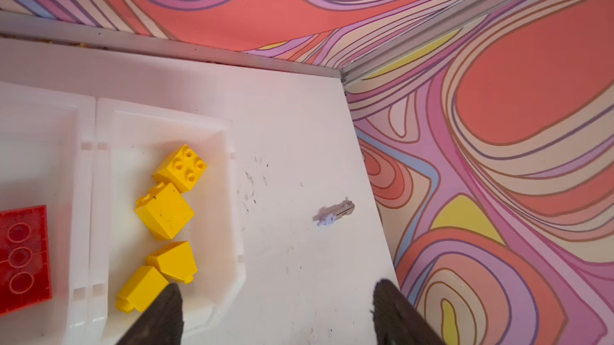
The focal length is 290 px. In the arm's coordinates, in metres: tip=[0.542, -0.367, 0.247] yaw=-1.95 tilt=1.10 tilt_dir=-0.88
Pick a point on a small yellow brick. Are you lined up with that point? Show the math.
Small yellow brick: pixel (145, 285)
Where the gripper would land if lowered vertically: (95, 287)
Offset right in the image ≈ 0.030 m
Offset up in the image ≈ 0.001 m
Image right, in the arm's axes = (cos(yaw), sin(yaw)) = (cos(-1.95), sin(-1.95)) = (-0.370, -0.929)
Image up, in the arm's axes = (-sin(yaw), cos(yaw)) = (0.929, -0.370)
Move = offset right × image right + offset up × image up = 0.030 × (-0.370, -0.929) + 0.001 × (0.929, -0.370) = (-0.010, -0.028) m
New position = tip + move = (0.542, -0.367) + (-0.010, -0.028) = (0.532, -0.395) m
Distance to move = √((-0.010)² + (-0.028)²) = 0.030 m
Lined up (within 0.02 m)? 0.030 ≥ 0.02, so no
